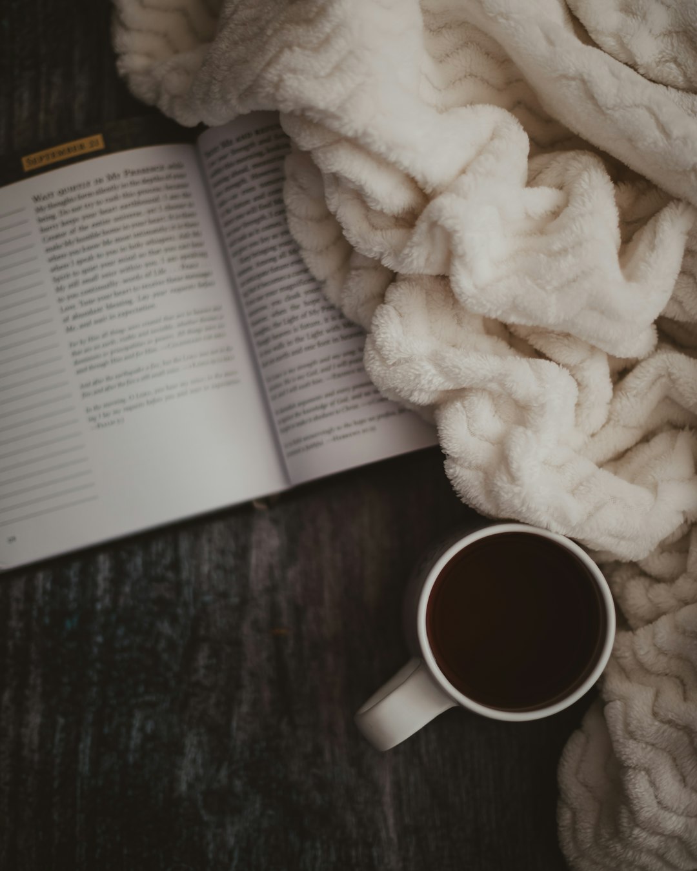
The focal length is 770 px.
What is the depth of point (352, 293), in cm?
35.7
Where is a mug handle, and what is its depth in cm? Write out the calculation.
Position in the image: (402, 706)
Endpoints: (365, 736), (434, 680)
Apparent size = sqrt((434 - 365)^2 + (736 - 680)^2) = 89 px
Actual size: about 3.7 cm
Depth = focal length * actual size / apparent size = 770 * 3.7 / 89 = 32.0 cm
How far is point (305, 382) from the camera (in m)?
0.38
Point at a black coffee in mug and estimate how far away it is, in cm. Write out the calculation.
Position in the image: (515, 621)
Endpoints: (440, 572), (592, 670)
Apparent size = sqrt((592 - 440)^2 + (670 - 572)^2) = 181 px
Actual size: about 8.1 cm
Depth = focal length * actual size / apparent size = 770 * 8.1 / 181 = 34.5 cm
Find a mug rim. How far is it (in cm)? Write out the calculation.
Position in the image: (502, 711)
Endpoints: (432, 564), (594, 681)
Apparent size = sqrt((594 - 432)^2 + (681 - 564)^2) = 200 px
Actual size: about 8.3 cm
Depth = focal length * actual size / apparent size = 770 * 8.3 / 200 = 32.0 cm
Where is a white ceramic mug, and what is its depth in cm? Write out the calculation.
Position in the image: (425, 670)
Endpoints: (359, 727), (590, 560)
Apparent size = sqrt((590 - 359)^2 + (727 - 560)^2) = 285 px
Actual size: about 12.0 cm
Depth = focal length * actual size / apparent size = 770 * 12.0 / 285 = 32.4 cm
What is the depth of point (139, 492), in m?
0.39
